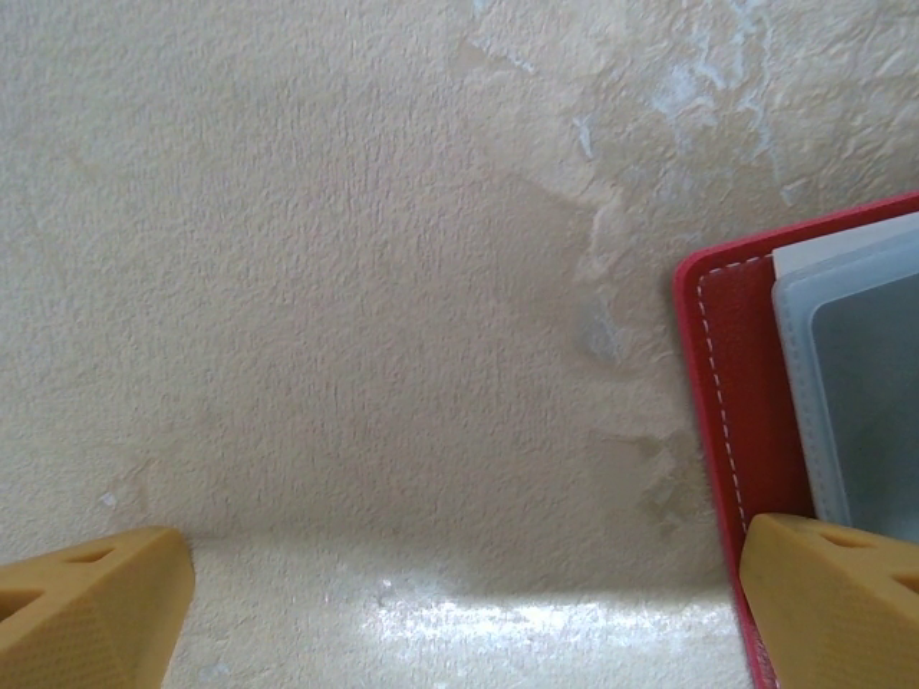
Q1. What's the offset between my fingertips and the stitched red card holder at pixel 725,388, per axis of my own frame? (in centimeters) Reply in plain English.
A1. I'd say 4.3 cm to the right, 2.6 cm up and 0.9 cm forward.

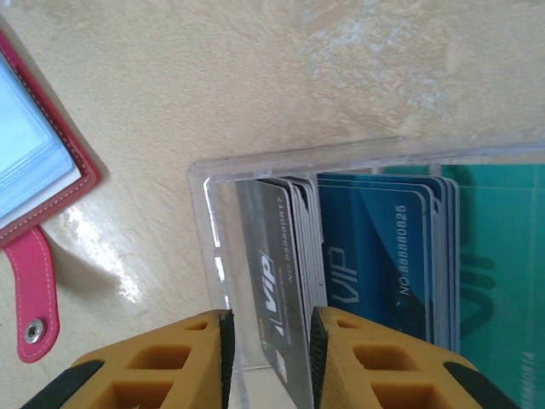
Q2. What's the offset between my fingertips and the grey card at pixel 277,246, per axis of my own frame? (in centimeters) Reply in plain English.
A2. I'd say 0.1 cm to the right, 1.1 cm up and 2.2 cm forward.

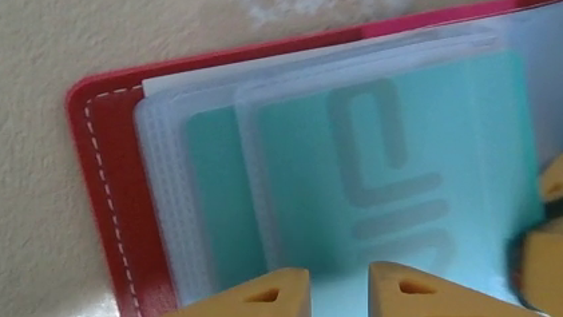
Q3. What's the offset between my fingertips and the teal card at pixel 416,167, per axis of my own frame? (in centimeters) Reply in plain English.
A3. I'd say 1.6 cm to the right, 1.5 cm up and 1.6 cm forward.

